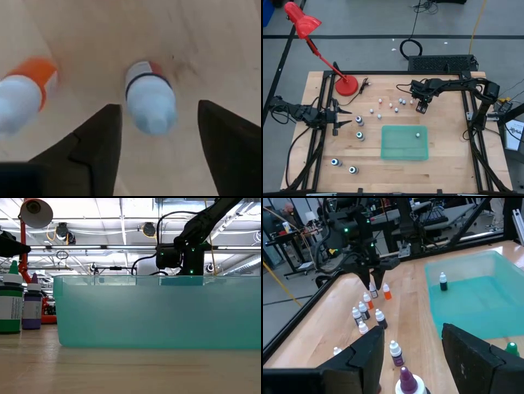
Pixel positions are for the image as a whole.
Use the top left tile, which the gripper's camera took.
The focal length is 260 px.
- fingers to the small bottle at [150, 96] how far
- Estimated at 1.1 in.
